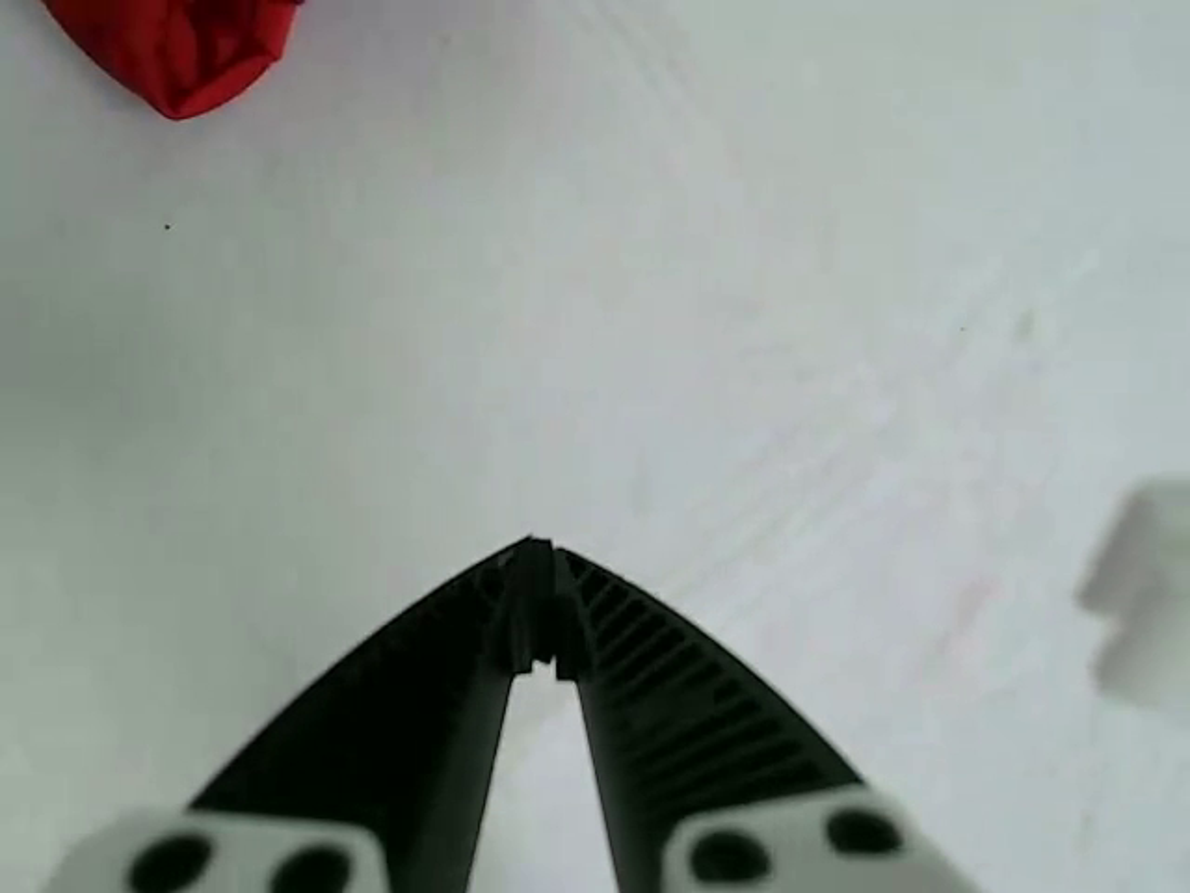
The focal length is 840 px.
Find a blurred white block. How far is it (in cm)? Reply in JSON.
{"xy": [1140, 594], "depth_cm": 23.9}
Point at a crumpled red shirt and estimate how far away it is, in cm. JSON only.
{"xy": [177, 49], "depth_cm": 18.8}
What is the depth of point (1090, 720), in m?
0.244
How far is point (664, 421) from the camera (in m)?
0.224
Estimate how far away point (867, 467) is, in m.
0.229
